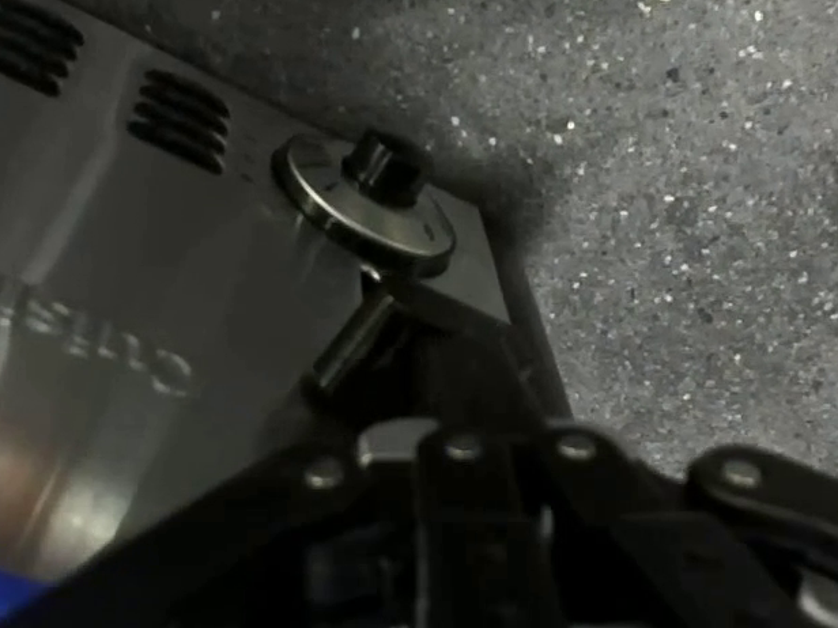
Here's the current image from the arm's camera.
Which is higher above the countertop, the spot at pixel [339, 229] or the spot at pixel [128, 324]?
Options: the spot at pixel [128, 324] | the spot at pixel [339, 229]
the spot at pixel [128, 324]
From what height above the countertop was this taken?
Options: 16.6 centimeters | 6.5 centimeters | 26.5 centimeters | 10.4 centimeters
26.5 centimeters
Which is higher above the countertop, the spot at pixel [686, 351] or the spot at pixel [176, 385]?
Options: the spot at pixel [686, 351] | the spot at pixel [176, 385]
the spot at pixel [176, 385]
